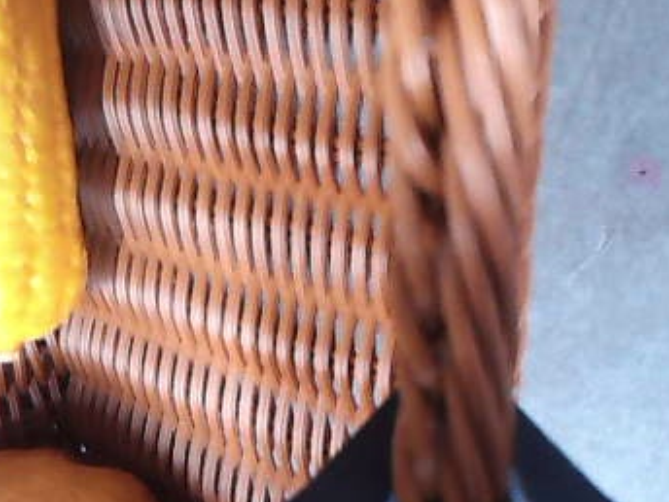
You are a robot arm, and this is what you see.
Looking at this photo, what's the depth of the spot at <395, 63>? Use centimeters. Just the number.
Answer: 9.1
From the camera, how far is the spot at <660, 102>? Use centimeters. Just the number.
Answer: 28.5
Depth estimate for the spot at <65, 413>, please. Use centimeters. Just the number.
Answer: 24.6
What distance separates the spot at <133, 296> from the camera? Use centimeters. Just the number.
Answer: 21.8
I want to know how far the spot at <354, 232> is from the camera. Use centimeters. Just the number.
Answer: 17.3
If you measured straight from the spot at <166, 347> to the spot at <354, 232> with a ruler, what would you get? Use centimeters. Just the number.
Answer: 6.4
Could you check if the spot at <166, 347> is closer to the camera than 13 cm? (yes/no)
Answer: No
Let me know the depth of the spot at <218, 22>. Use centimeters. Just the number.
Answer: 18.5
